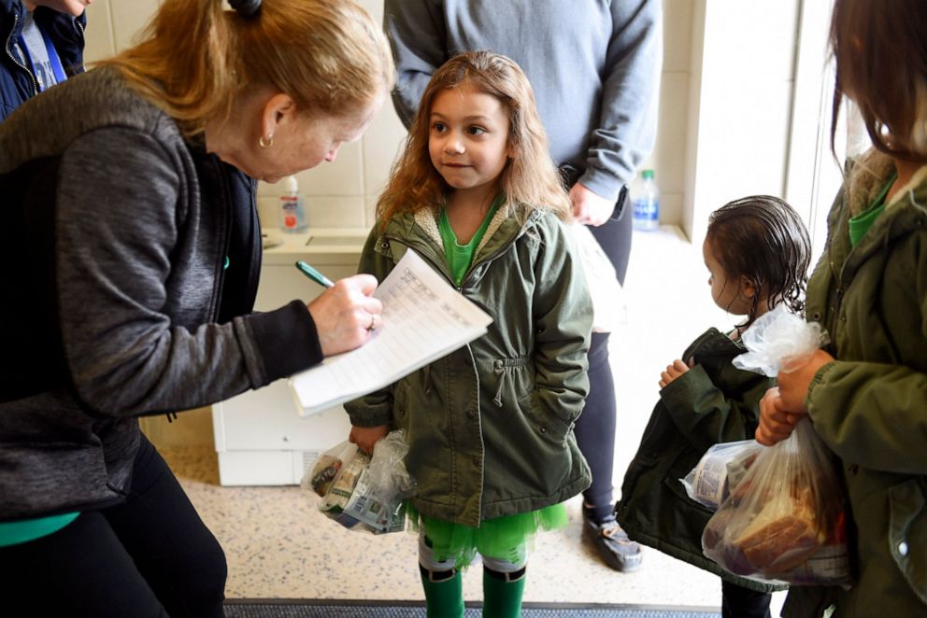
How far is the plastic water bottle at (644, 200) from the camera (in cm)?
265.0
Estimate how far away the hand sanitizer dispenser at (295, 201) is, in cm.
262.1
